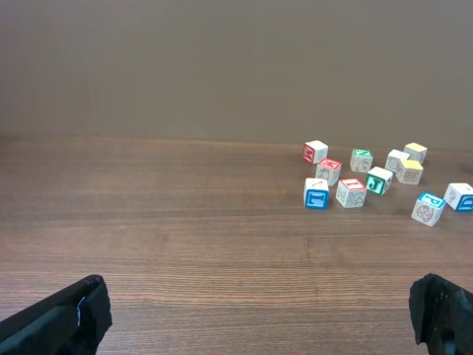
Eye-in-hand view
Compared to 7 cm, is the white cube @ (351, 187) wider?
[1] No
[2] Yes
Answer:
1
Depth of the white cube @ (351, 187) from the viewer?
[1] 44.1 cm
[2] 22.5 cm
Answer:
1
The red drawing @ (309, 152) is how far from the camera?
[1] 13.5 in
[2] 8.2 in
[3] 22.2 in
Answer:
3
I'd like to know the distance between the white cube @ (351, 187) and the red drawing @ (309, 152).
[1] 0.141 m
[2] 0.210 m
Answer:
1
